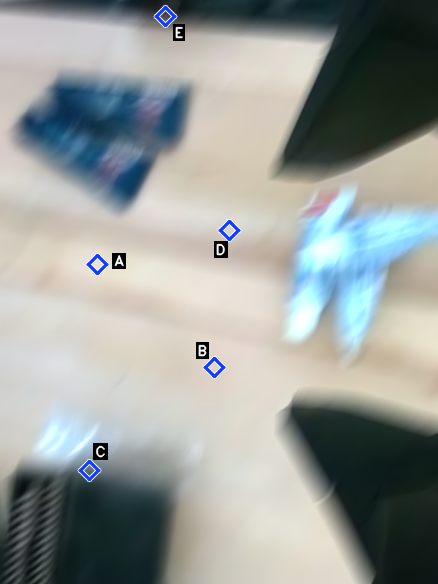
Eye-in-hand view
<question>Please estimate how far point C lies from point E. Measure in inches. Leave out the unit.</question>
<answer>14.2</answer>
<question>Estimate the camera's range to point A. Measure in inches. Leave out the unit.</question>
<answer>12.5</answer>
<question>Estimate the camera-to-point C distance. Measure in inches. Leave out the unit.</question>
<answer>11.6</answer>
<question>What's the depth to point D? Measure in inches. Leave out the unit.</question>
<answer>11.9</answer>
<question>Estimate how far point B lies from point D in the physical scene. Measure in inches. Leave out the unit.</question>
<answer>4.1</answer>
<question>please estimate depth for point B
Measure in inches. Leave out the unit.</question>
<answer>11.4</answer>
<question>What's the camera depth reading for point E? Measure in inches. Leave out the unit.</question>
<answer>12.9</answer>
